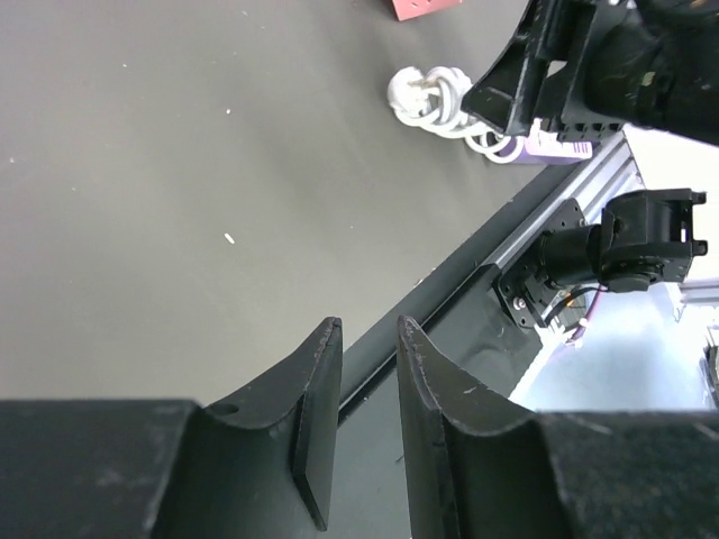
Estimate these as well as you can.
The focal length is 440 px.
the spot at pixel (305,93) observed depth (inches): 13.6
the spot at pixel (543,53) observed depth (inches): 10.8
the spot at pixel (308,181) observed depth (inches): 13.3
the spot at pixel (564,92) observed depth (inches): 11.1
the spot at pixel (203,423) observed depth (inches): 1.4
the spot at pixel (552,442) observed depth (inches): 1.2
